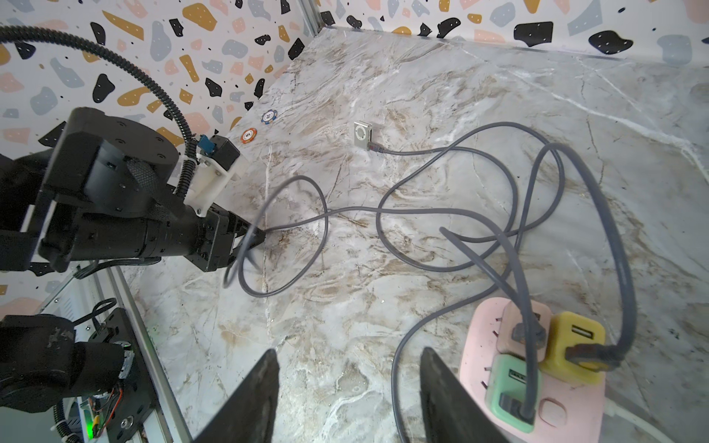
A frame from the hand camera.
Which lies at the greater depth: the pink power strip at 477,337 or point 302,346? Point 302,346.
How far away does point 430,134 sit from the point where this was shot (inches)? Approx. 15.3 inches.
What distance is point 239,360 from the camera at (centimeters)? Approx. 32.9 centimeters.
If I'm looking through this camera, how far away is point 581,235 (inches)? Approx. 10.4 inches.
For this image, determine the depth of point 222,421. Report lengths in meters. Approx. 0.063 meters.
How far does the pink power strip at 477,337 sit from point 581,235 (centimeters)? Approx. 15.9 centimeters.
